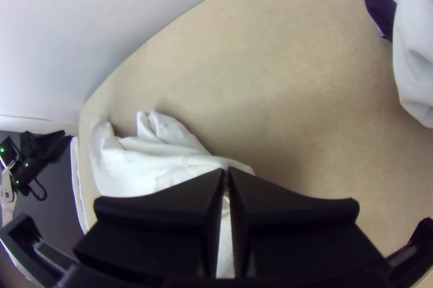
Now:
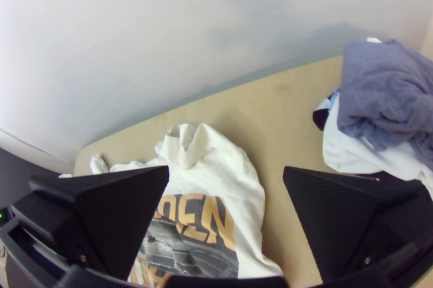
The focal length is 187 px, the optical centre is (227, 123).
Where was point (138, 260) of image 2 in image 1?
hidden
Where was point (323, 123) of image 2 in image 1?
[391, 20]
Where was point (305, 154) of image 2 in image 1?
[353, 82]
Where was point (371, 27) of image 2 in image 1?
out of view
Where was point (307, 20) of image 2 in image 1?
out of view
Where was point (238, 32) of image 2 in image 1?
out of view
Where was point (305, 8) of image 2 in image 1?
out of view
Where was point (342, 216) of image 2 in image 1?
on the gripper
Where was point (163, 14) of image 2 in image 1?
out of view
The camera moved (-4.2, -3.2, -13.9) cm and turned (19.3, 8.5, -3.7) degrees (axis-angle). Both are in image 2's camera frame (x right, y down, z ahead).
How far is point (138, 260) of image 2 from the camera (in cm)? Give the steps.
In image 1: hidden, so can't triangulate
Estimated depth ≈ 32.0 cm
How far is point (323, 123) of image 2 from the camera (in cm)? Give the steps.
In image 1: (391, 20)
Lens distortion: too large to triangulate
Estimated depth ≈ 24.4 cm
